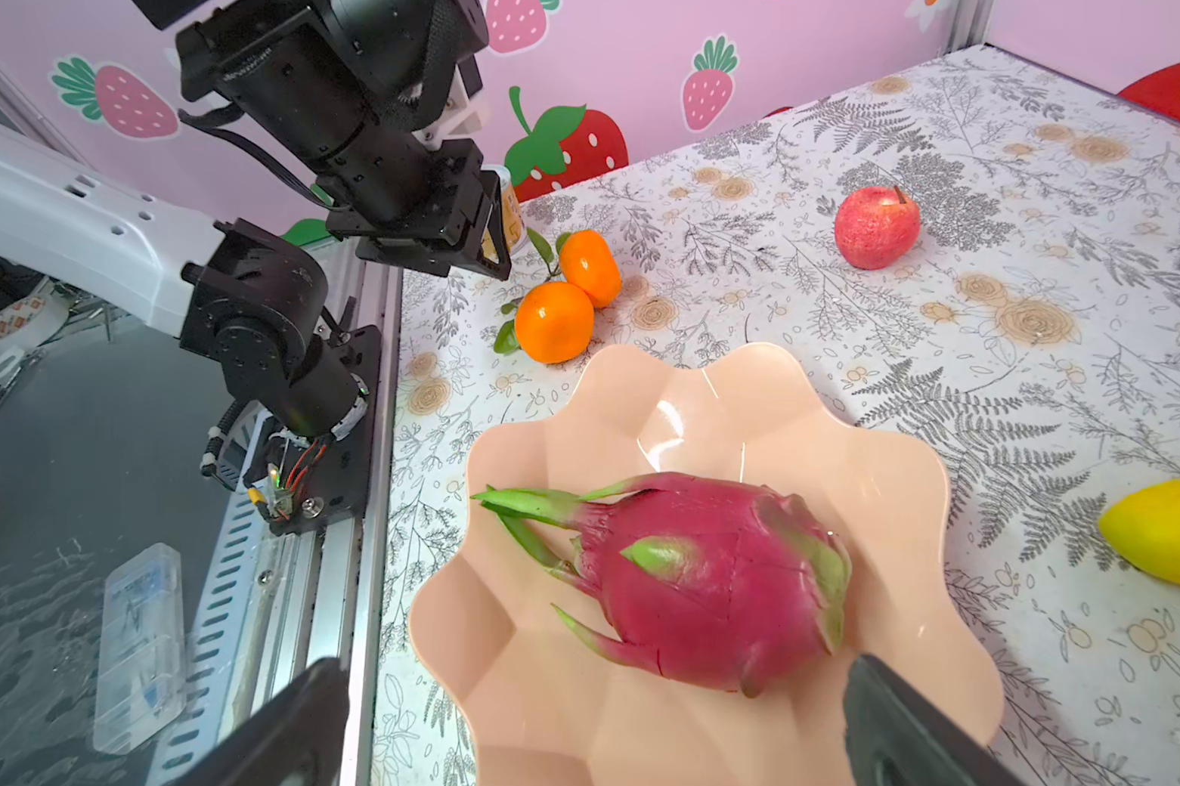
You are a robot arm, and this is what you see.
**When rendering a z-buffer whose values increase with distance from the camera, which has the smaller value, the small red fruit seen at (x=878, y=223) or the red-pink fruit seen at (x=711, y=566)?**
the red-pink fruit

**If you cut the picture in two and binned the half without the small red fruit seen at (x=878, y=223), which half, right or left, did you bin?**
left

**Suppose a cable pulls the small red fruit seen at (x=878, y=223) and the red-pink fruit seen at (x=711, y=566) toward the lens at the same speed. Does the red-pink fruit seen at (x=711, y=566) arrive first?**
yes

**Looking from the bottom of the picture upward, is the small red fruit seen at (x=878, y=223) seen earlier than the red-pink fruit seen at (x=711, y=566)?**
no

